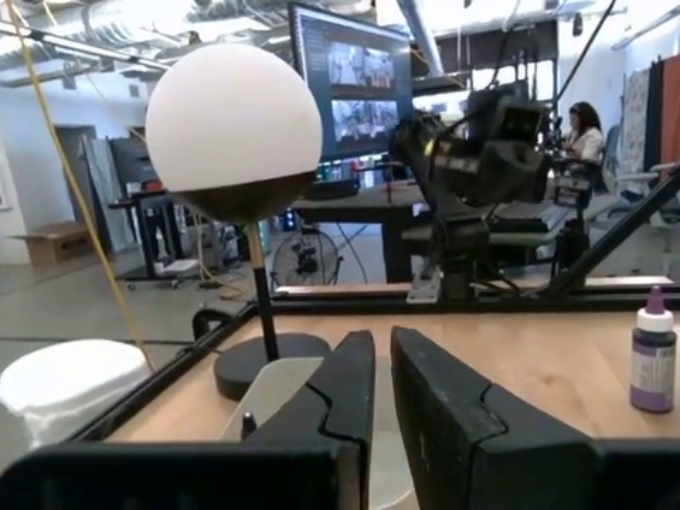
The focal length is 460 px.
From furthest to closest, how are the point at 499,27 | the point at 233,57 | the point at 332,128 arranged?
the point at 499,27, the point at 332,128, the point at 233,57

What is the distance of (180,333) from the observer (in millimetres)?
3147

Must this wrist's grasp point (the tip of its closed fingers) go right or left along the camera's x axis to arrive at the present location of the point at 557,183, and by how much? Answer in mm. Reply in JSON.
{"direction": "right", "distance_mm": 238}

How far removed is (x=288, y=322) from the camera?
784 millimetres

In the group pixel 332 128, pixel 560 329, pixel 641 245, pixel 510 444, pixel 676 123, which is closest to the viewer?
pixel 510 444

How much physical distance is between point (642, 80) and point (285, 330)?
5.072 meters

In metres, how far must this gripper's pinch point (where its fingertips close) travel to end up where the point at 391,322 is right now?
0.638

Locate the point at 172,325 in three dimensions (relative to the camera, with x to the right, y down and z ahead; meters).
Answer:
(-1.227, 0.513, 3.331)

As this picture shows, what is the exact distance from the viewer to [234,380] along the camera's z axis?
536mm

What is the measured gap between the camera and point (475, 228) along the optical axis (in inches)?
28.79

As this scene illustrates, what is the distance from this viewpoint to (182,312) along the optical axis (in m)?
3.601

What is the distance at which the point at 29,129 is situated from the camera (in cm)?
562.0

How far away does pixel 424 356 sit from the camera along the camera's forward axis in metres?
0.086

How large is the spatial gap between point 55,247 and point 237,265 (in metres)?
2.617

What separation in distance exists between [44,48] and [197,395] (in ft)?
19.481

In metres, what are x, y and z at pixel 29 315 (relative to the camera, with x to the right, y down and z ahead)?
(-2.712, 0.526, 3.936)

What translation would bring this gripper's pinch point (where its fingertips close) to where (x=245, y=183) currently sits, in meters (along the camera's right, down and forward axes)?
(-0.105, -0.093, 0.357)

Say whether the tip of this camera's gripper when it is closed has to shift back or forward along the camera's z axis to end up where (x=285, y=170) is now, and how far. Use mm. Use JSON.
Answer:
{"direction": "forward", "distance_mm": 373}

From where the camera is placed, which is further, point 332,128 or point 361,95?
point 361,95

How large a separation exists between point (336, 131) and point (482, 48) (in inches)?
169.15

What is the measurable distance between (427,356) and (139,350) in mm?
1430

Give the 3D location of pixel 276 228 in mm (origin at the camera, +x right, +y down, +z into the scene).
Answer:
(-677, -280, 4940)

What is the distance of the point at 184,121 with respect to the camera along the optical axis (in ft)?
1.502

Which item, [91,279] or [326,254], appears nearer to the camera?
[326,254]

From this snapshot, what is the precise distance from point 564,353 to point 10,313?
4762 mm

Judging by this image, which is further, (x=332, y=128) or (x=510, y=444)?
(x=332, y=128)

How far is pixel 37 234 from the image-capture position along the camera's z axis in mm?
5592
